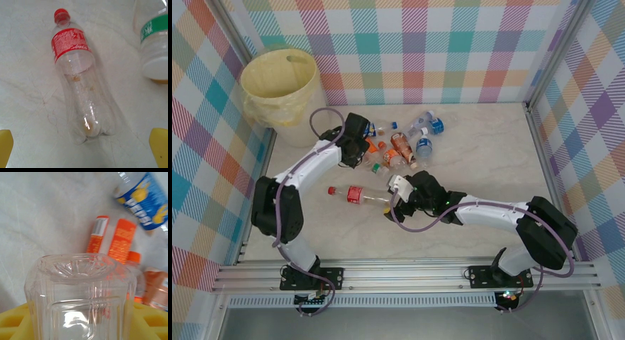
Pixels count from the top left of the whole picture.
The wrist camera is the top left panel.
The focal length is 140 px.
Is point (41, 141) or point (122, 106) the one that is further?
point (122, 106)

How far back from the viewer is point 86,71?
20.3 centimetres

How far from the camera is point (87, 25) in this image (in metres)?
0.31

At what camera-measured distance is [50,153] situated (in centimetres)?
18.1

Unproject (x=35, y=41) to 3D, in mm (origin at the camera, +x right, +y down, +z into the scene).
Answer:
(-100, -86, 277)

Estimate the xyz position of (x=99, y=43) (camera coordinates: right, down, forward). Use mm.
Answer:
(31, -84, 284)

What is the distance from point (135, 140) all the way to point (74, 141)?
8.7 cm

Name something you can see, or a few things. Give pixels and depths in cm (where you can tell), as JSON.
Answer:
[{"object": "green-labelled bottle", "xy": [164, 42]}, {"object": "red-labelled bottle", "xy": [76, 80], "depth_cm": 19.6}]

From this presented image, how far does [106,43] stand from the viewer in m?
0.28

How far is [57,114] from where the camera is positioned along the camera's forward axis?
8.16 inches

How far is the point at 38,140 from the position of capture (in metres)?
0.19

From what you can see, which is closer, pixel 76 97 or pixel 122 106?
pixel 76 97

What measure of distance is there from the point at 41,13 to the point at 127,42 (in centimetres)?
21.2

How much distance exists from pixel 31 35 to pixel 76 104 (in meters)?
0.19

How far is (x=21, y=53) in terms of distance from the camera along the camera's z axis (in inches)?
10.25

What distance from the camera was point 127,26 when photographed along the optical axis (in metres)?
0.31

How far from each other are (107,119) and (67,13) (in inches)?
8.02

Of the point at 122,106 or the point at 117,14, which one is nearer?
the point at 122,106
